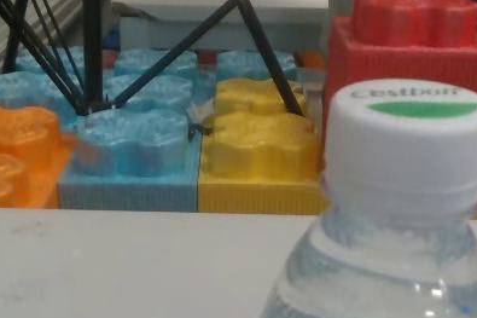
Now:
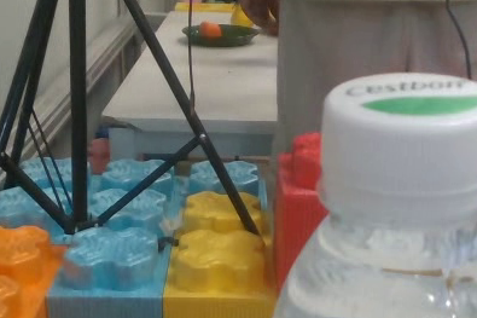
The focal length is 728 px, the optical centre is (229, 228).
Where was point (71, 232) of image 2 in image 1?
[85, 113]
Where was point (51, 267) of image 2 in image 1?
[62, 155]
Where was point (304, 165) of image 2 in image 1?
[373, 14]
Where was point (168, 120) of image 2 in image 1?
[188, 6]
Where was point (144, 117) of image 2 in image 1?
[160, 3]
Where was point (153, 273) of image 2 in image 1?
[185, 160]
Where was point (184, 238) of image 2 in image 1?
[219, 121]
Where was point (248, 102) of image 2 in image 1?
out of view
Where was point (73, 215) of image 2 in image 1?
[85, 96]
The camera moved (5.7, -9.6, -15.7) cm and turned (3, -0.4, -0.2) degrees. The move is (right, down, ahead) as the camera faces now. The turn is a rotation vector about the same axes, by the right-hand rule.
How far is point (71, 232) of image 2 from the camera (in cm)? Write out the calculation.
Match in image 1: (85, 113)
Lens distortion: small
With the camera's turn undone = (85, 113) rotated by (-3, 0.4, 0.2) degrees = (92, 151)
Shift in y = 151 - 232 = -81 px
Pixels from centre = 151 - 228 = -77 px
Depth = (focal length · move down - pixels from centre · move ahead) / shift = (728 · (-9.6) - (-77) · (-15.7)) / (-81) = (-6988.8 - 1208.9) / (-81) = -8197.7 / (-81) = 101.2 cm
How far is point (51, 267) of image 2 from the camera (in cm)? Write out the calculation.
Match in image 1: (62, 155)
Lens distortion: small
With the camera's turn undone = (62, 155) rotated by (-3, 0.4, 0.2) degrees = (68, 193)
Shift in y = 193 - 267 = -74 px
Pixels from centre = 193 - 228 = -35 px
Depth = (focal length · move down - pixels from centre · move ahead) / shift = (728 · (-9.6) - (-35) · (-15.7)) / (-74) = (-6988.8 - 549.5) / (-74) = -7538.3 / (-74) = 101.9 cm
